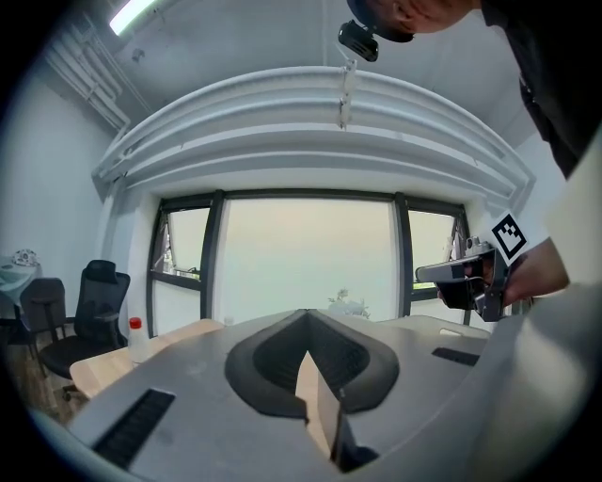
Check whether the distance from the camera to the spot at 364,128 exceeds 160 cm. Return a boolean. False
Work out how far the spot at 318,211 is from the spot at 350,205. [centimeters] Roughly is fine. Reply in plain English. Around 29 cm, point to point.
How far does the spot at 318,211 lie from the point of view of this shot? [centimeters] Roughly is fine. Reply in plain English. Depth: 120 cm.
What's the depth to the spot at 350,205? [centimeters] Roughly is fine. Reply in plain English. That's 119 cm.
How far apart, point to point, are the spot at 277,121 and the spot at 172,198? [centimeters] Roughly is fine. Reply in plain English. Just about 148 cm.
